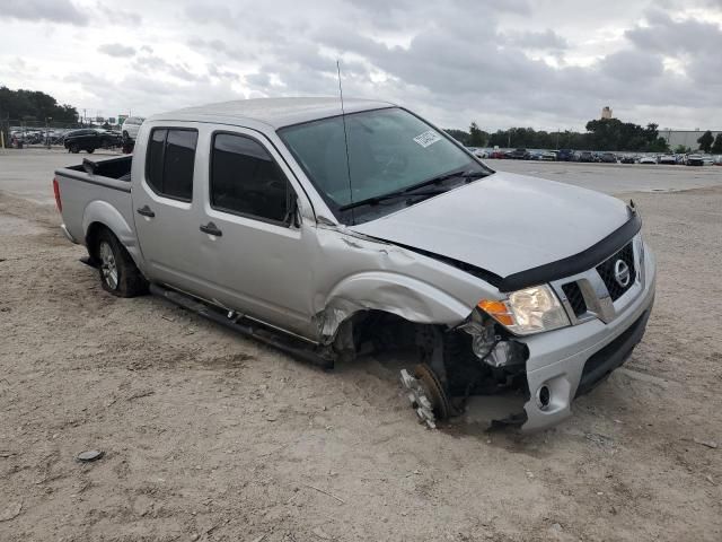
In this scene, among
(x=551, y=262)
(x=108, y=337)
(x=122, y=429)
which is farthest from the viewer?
(x=108, y=337)

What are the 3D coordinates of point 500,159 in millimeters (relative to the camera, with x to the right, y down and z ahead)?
(13941, -11119, 63719)

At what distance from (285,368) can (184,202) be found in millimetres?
1438

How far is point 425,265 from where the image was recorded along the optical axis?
3156 mm

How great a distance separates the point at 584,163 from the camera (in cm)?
5941

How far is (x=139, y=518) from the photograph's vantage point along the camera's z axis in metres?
2.82

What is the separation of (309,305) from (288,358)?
31.7 inches

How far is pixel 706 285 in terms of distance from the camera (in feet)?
21.3

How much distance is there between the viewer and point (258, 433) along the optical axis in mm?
3535

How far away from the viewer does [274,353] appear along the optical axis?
182 inches

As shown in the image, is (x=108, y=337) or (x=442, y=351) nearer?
(x=442, y=351)

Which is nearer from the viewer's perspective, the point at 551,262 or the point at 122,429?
the point at 551,262

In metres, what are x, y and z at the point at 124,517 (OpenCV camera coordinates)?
(-1.05, 1.10, 2.83)

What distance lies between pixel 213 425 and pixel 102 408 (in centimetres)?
77

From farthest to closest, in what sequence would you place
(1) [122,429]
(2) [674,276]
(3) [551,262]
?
(2) [674,276] → (1) [122,429] → (3) [551,262]

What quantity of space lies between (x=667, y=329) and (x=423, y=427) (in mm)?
2670

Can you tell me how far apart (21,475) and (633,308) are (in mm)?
3270

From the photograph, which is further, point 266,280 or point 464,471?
point 266,280

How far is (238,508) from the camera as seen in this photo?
2869 millimetres

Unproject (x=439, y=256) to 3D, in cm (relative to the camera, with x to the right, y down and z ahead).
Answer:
(39, -7, 316)

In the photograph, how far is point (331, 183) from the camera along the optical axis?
3865mm

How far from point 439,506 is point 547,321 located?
1.00 m

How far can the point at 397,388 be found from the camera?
4008mm
